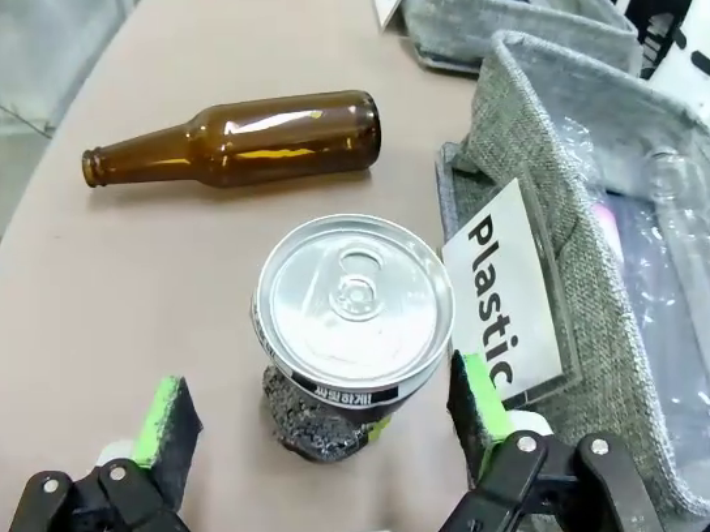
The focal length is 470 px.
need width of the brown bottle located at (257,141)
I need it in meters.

0.053 meters

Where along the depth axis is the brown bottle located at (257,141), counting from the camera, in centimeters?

28.0 centimeters

